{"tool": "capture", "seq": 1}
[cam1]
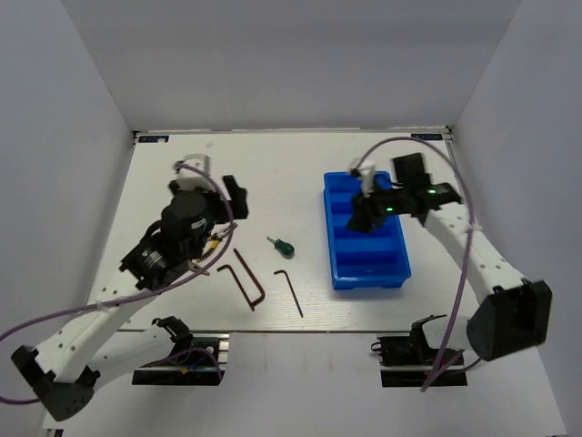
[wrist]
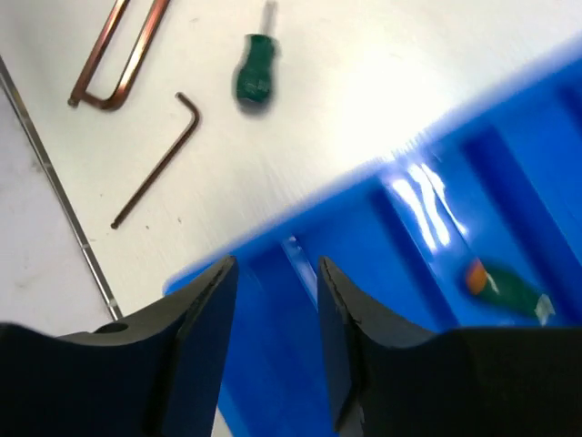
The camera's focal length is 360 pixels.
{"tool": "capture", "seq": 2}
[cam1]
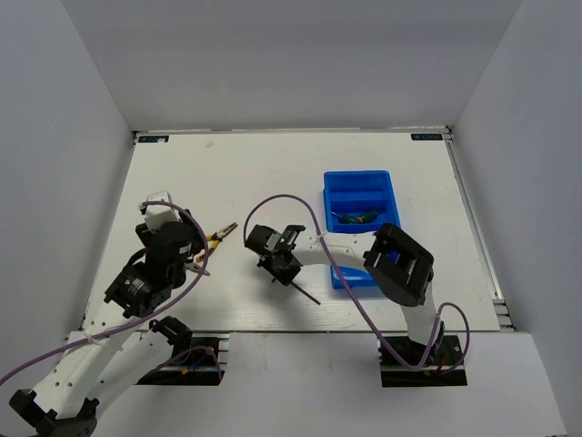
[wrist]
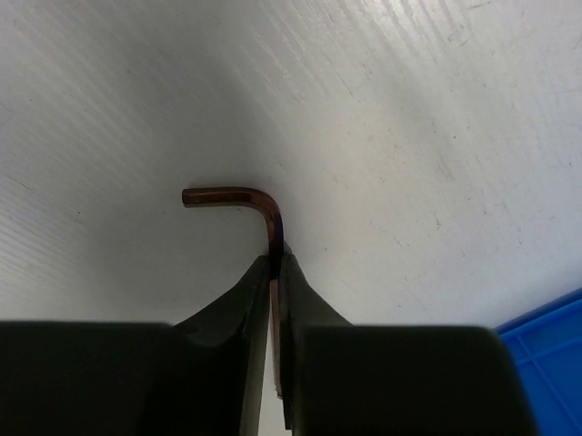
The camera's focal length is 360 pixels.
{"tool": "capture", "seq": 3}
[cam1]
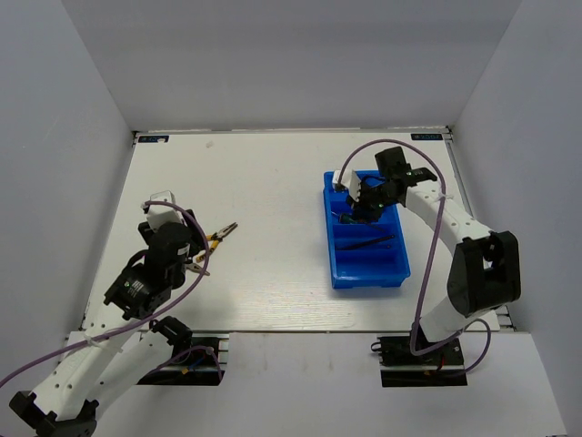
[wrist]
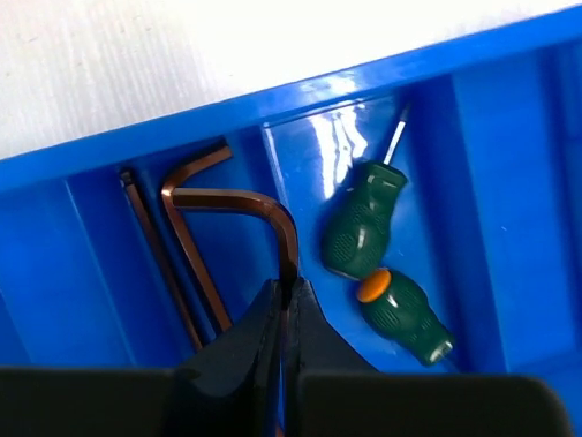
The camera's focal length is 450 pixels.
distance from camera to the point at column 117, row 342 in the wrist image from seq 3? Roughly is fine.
It's about 0.26 m away.
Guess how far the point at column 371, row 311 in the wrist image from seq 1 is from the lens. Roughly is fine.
It's roughly 0.09 m from the lens.
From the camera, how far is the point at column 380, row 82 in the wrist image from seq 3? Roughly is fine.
Approximately 0.16 m.
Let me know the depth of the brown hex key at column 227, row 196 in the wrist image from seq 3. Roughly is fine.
0.13 m.
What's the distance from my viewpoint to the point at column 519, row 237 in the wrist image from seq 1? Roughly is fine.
0.28 m or so.
